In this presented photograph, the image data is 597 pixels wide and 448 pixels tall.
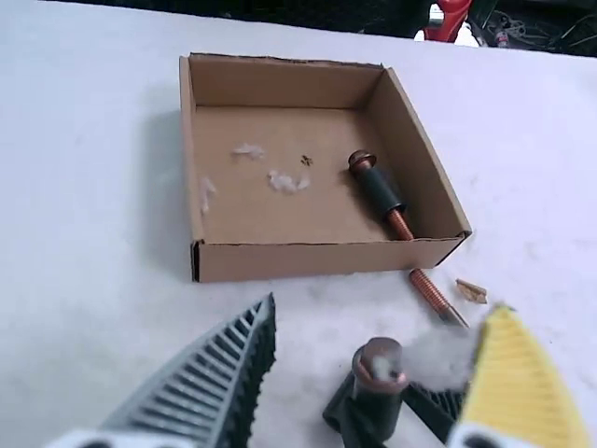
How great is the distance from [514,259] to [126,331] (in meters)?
0.25

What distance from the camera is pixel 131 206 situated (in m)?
0.27

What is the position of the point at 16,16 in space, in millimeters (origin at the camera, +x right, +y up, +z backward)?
(-251, 185, -370)

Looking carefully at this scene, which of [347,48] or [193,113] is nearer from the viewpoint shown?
[193,113]

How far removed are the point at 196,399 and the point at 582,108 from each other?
51.3 cm

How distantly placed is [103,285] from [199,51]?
24.7cm

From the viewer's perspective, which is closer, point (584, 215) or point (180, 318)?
point (180, 318)

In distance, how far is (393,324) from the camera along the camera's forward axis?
24.3 cm

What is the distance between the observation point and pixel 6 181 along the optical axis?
0.878 ft

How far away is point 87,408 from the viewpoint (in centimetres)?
19.8

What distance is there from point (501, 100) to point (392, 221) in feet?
0.80

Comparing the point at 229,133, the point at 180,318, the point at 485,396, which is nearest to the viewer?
the point at 485,396

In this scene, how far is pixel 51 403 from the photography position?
0.20m

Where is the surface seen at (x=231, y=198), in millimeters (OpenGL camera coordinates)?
(-46, 19, -283)

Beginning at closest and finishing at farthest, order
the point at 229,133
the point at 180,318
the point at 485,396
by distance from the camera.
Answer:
the point at 485,396, the point at 180,318, the point at 229,133

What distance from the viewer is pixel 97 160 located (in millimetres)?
289

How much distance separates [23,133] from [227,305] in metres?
0.20

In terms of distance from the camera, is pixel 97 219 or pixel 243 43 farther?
pixel 243 43

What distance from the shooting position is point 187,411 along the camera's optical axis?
0.284ft

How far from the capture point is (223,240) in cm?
25.8

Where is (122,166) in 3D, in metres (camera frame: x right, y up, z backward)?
(-0.121, 0.040, -0.288)

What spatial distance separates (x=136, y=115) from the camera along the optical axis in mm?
321

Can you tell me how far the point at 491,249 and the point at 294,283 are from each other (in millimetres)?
146
